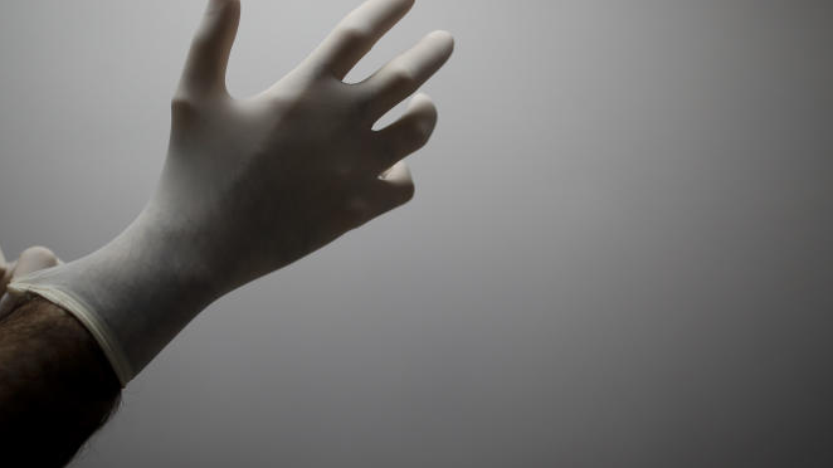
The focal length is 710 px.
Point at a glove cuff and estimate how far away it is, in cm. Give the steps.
Pixel: (86, 321)
Edges: (14, 281), (134, 371)
Size in pixels = √((134 − 14)² + (371 − 281)²) = 150 px
Physical size ≈ 7.5 cm
Distance = focal length × physical size / size in pixels = 710 × 7.5 / 150 = 35.5 cm
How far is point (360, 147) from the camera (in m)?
0.42
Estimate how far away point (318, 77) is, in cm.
40.4
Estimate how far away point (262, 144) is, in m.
0.40
